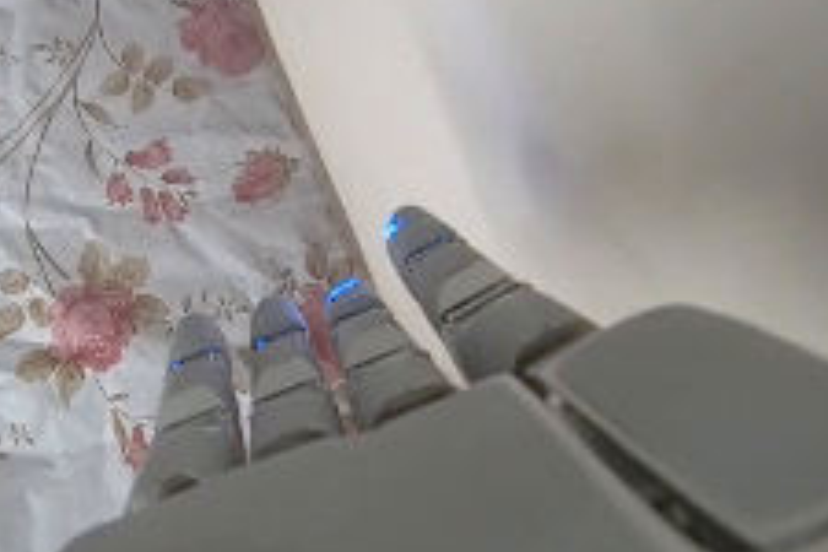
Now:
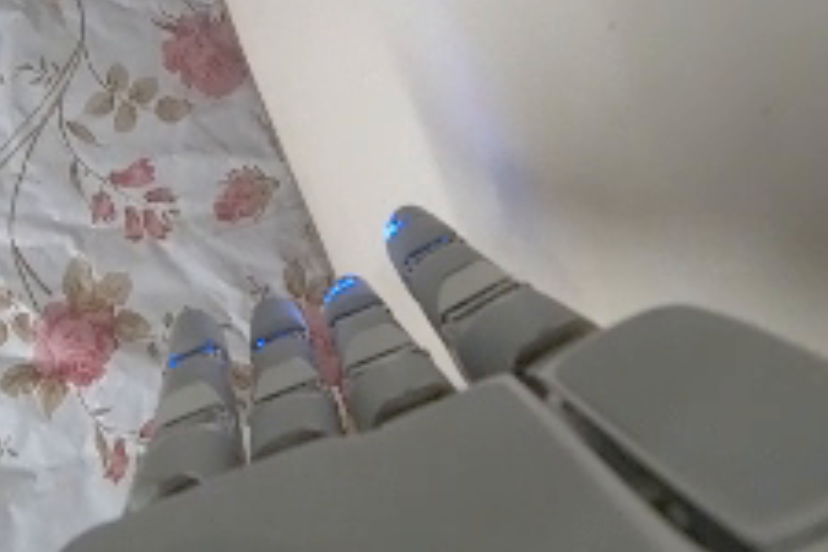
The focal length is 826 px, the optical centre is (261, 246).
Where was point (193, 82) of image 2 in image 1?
[211, 61]
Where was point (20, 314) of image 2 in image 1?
[36, 299]
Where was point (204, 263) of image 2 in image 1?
[223, 245]
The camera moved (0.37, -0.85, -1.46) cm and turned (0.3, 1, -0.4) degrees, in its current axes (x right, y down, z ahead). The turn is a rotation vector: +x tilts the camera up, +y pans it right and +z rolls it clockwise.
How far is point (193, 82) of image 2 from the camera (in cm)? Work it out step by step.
Match in image 1: (211, 61)
Lens distortion: small, but non-square pixels can throw off triangulation
Estimated depth ≈ 59.5 cm
